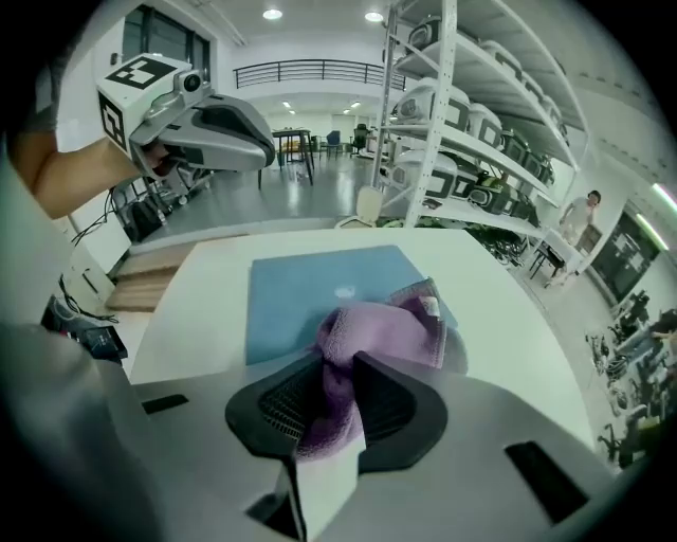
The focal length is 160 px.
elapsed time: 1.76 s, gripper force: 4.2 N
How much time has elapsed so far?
1.76 s

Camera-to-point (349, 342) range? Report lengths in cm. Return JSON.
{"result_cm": 10.5}

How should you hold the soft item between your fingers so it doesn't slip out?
Keep a firm, steady pinch on it.

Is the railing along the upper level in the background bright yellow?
No, it's black.

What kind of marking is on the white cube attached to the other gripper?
It has black-and-white square patterns that look like fiducial markers.

